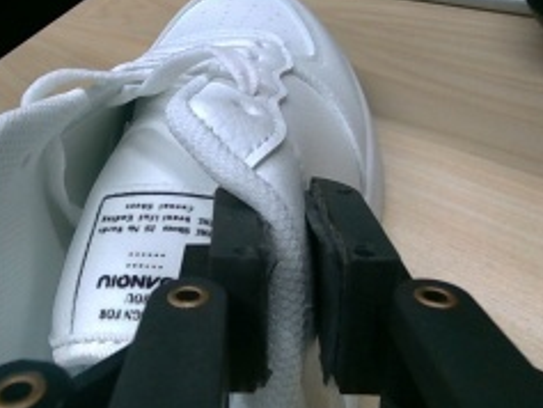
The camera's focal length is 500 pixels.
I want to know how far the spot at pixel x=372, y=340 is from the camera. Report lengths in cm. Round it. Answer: Approx. 8 centimeters
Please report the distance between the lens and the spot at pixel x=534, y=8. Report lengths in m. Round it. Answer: Approx. 0.21 meters
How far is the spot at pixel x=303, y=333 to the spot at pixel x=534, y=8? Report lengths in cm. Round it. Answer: Approx. 19 centimeters
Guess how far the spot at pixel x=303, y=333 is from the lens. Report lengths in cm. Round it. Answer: Approx. 9 centimeters
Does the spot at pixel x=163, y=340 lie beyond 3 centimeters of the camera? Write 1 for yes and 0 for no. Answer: 1
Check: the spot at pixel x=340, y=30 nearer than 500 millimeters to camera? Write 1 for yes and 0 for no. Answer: 1
